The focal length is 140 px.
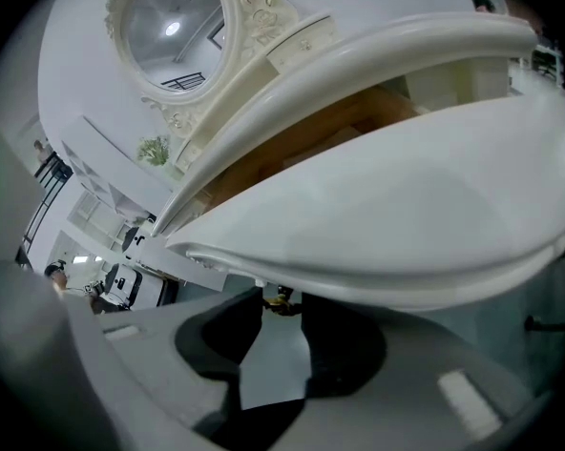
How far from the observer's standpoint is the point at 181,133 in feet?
1.731

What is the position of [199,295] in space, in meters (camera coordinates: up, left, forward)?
(-0.853, 0.994, 1.525)

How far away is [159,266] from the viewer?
899mm

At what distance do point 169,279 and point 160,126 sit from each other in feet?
7.645

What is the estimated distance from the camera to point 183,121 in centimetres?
47.3

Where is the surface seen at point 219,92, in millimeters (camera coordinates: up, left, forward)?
(471, 230, 372)

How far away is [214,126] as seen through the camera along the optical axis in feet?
1.423

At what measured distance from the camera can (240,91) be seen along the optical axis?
31.5 cm

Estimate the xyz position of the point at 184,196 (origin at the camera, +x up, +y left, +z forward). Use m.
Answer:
(0.048, 0.169, 0.218)

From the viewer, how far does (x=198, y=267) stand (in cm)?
114.4

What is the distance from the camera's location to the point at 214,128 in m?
0.442

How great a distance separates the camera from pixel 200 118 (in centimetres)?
37.2

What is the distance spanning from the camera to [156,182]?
0.954 metres
